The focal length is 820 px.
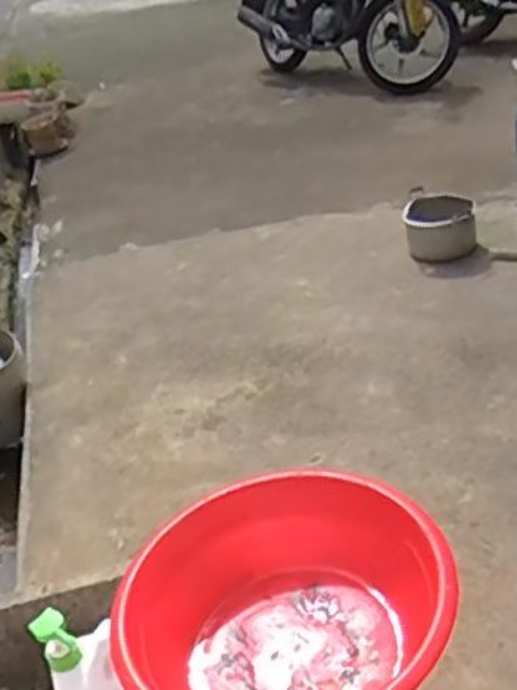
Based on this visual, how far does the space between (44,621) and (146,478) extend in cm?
128.0

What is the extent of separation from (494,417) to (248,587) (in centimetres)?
128.1

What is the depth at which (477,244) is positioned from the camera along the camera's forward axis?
254.8cm

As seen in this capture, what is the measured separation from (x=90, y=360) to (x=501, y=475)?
1.32m

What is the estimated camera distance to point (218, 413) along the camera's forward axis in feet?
7.30

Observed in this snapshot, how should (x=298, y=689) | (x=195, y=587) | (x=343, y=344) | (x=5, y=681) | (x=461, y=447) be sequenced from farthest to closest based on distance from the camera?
(x=343, y=344) → (x=461, y=447) → (x=5, y=681) → (x=195, y=587) → (x=298, y=689)

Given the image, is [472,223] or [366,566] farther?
[472,223]

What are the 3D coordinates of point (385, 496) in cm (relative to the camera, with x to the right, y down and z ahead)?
(12.0, 14.4, 77.8)

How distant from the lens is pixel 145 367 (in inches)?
98.77

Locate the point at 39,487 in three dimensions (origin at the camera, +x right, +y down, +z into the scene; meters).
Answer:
(-0.556, 0.361, 2.071)

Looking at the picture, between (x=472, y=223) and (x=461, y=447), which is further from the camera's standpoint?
(x=472, y=223)

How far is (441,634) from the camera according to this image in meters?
0.64

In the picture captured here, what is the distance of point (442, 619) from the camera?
0.65 m

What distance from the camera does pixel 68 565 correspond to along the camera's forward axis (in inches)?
72.90

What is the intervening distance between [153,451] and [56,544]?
0.36 metres

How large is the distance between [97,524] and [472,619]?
2.904 ft

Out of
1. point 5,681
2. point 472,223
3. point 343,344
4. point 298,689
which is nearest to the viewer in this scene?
point 298,689

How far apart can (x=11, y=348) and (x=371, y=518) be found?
1.94 m

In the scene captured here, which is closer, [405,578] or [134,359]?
[405,578]

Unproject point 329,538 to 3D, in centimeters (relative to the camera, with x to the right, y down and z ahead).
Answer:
(7.0, 19.3, 81.0)

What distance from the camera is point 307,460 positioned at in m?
1.99

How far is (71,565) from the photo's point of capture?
184.8cm

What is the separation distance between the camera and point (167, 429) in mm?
2210
